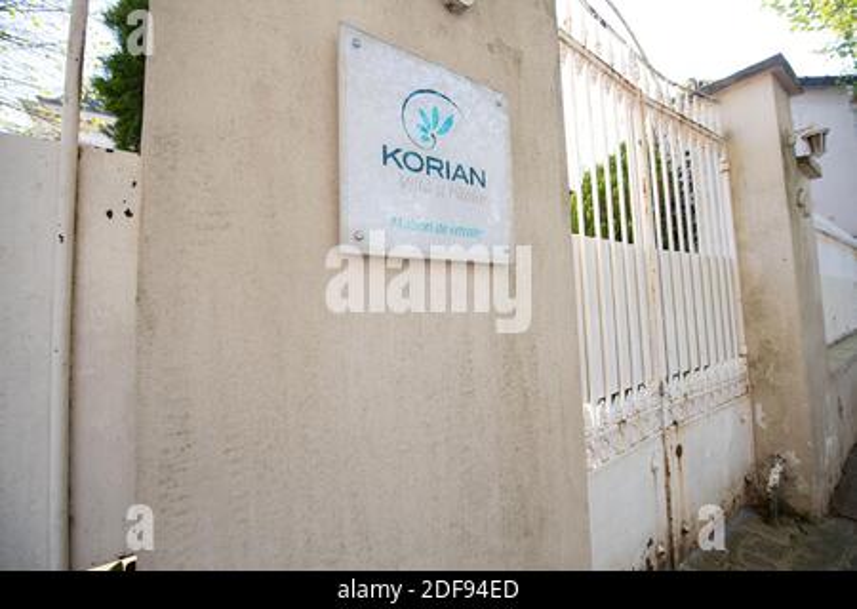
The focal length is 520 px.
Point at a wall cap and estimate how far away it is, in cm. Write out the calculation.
Position in the image: (760, 69)
Edge pixels: (703, 88), (797, 75)
Size in pixels = sqrt((797 - 703)**2 + (88 - 75)**2) = 95 px
Actual size ~ 47.7 cm
Distance from the camera = focal length * actual size / size in pixels = 520 * 47.7 / 95 = 261.1 cm
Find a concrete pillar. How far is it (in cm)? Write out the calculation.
Position in the image: (777, 282)
Edge pixels: (758, 65), (800, 510)
Size in pixels = sqrt((800 - 758)**2 + (510 - 65)**2) = 447 px
Actual size ~ 225.4 cm
Distance from the camera = focal length * actual size / size in pixels = 520 * 225.4 / 447 = 262.2 cm
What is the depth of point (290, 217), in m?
1.012
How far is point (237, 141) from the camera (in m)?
0.976
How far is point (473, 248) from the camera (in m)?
1.217
